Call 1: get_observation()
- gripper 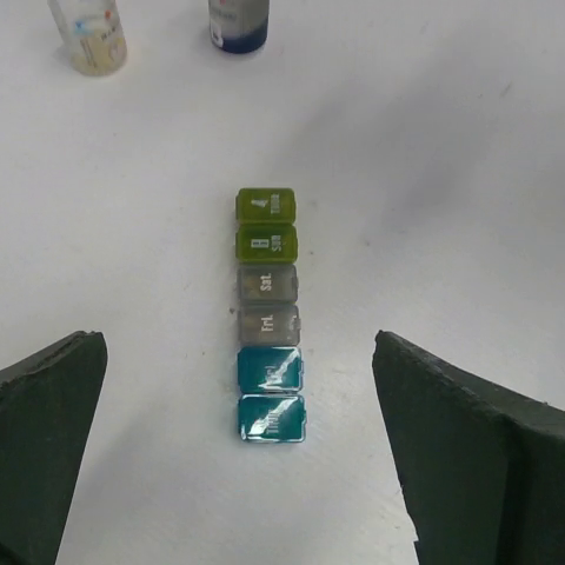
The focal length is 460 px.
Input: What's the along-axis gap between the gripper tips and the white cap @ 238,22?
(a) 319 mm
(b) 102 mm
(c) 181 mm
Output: a
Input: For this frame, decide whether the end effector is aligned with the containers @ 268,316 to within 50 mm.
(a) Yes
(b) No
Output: b
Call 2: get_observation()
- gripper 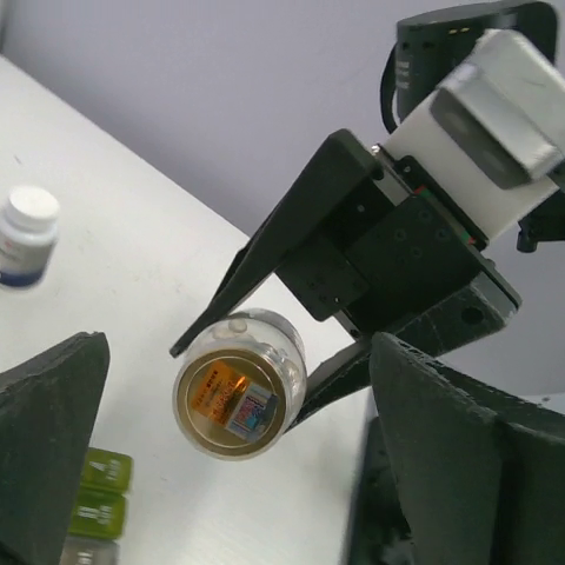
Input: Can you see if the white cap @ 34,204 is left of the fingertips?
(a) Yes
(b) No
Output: a
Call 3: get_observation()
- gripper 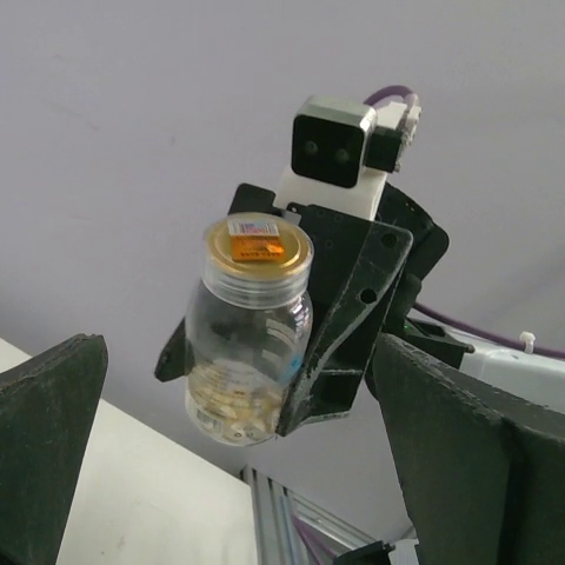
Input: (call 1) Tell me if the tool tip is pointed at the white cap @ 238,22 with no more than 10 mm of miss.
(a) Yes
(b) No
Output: b
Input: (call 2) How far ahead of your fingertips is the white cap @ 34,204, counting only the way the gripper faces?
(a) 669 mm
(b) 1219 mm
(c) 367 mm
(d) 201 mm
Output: d
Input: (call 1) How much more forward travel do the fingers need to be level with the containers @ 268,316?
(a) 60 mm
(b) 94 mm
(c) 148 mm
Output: b
